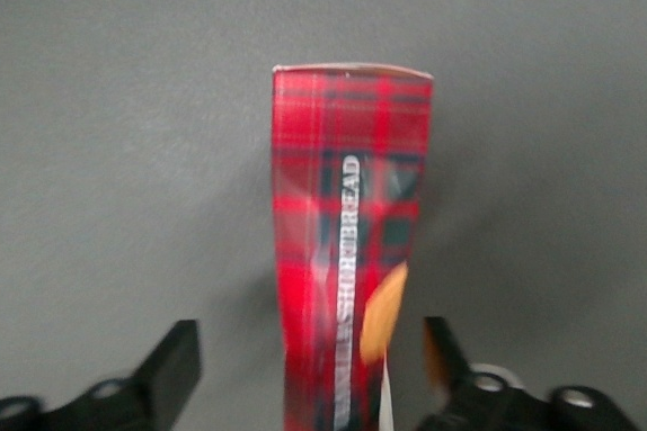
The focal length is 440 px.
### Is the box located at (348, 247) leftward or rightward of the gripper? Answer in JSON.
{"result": "right"}

